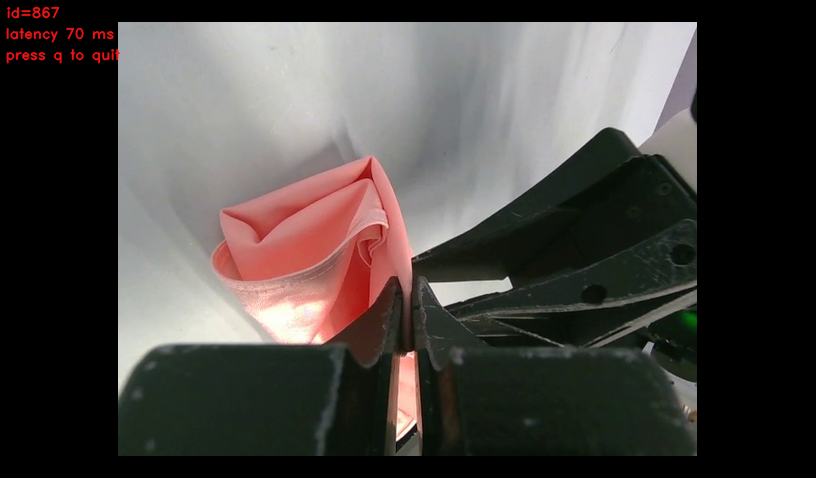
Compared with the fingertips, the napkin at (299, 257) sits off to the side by 41 mm to the left.
